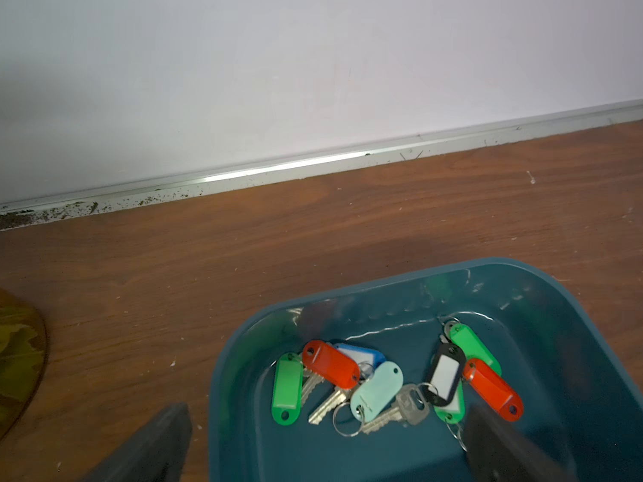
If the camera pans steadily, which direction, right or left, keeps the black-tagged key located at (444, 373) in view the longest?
right
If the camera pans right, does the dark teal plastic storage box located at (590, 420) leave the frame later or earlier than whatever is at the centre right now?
later
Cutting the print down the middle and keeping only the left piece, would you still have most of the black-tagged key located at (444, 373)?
no
